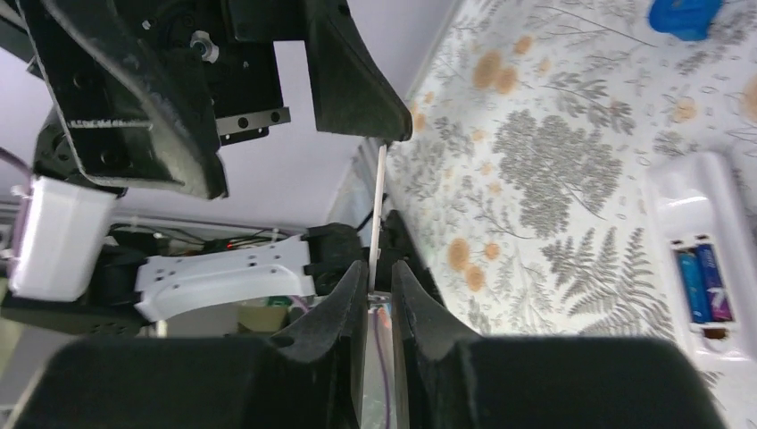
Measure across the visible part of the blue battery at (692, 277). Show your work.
Actual size ≈ 4.3 cm
Edges: (686, 252), (703, 323)
Apparent size = √((703 − 686)² + (323 − 252)²) = 73 px
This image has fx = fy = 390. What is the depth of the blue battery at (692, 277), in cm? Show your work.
Depth = focal length × actual size / apparent size = 390 × 4.3 / 73 = 23.0 cm
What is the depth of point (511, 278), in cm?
38.4
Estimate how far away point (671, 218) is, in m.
0.24
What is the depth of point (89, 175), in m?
0.16
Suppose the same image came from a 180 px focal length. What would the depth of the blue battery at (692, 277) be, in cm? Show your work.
Depth = focal length × actual size / apparent size = 180 × 4.3 / 73 = 10.6 cm
